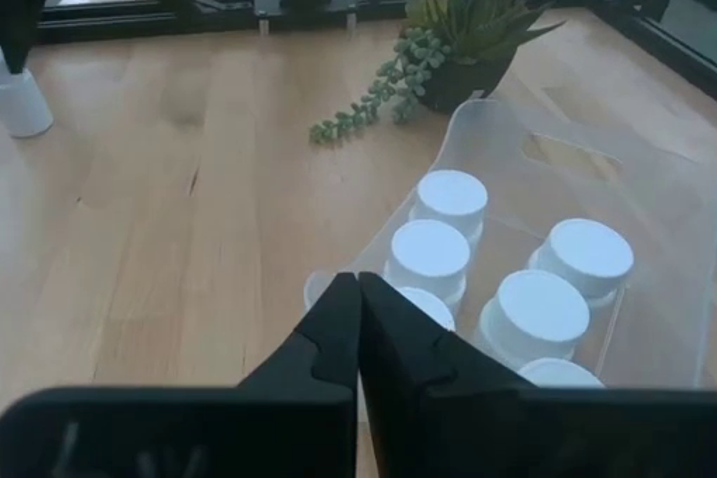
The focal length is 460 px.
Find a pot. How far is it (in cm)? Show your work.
Pixel: (460, 83)
Edge pixels: (419, 100), (513, 57)
Size in the image = √((513 − 419)² + (100 − 57)²) = 103 px
True size ≈ 8.3 cm
Depth = focal length × true size / size in the image = 460 × 8.3 / 103 = 37.1 cm
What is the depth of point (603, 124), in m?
0.40
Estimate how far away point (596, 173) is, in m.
0.36
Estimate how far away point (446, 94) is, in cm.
39.6
